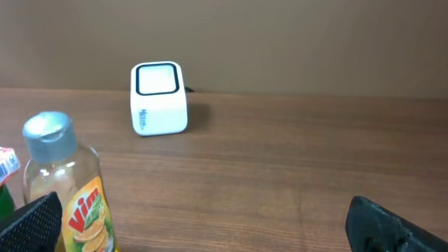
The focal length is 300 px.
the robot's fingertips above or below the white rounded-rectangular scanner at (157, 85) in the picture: below
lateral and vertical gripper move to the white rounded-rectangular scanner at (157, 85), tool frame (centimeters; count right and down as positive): [-8.2, 11.3]
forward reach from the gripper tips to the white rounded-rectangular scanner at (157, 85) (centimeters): 39.7
